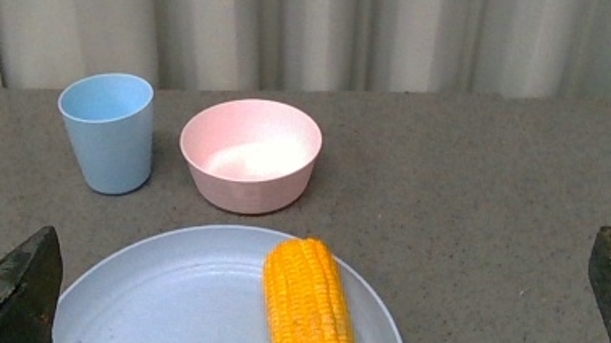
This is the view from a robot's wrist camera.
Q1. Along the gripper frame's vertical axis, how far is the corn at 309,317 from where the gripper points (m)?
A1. The up/down offset of the corn at 309,317 from the tool axis, in the gripper frame, is 0.222m down.

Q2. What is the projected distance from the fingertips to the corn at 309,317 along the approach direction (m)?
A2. The forward distance from the fingertips along the approach axis to the corn at 309,317 is 0.179m.

